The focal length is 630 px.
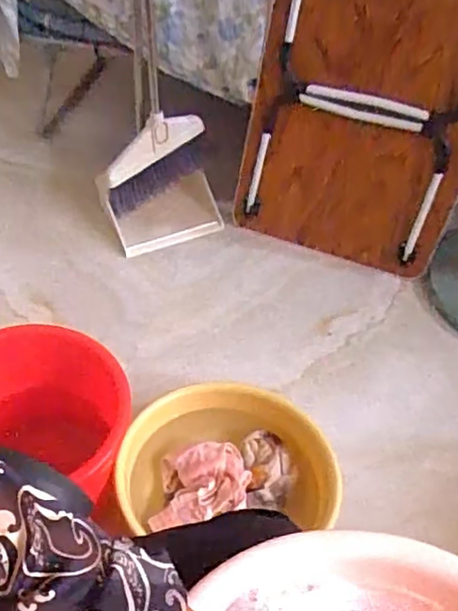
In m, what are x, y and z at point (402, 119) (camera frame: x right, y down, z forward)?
(0.344, -0.369, 1.442)

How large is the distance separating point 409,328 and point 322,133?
1.542 ft

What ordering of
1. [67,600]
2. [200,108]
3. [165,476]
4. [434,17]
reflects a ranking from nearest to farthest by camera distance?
1. [67,600]
2. [165,476]
3. [434,17]
4. [200,108]

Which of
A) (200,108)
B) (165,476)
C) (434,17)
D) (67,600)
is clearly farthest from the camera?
(200,108)

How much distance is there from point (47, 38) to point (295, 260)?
0.749 m

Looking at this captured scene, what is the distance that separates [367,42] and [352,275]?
0.476 m

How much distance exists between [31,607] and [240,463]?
0.750 m

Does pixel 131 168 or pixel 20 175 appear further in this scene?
pixel 20 175

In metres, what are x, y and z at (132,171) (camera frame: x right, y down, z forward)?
(-0.231, -0.299, 1.490)

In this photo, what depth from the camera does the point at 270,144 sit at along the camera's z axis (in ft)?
5.023

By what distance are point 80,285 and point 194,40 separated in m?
0.571

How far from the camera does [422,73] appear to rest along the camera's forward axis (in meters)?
1.422

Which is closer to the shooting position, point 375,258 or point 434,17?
point 434,17

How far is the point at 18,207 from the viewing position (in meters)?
1.570

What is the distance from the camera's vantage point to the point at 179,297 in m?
1.441

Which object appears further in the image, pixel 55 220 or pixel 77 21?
pixel 55 220

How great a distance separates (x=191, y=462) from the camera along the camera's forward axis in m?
1.083

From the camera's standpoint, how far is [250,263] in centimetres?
154.5

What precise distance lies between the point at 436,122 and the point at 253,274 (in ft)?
1.560

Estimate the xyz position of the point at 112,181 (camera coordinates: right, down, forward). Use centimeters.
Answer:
(-27.4, -27.5, 147.4)

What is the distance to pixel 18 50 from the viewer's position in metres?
1.487

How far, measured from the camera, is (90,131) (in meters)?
1.808

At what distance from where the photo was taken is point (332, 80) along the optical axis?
1446 millimetres
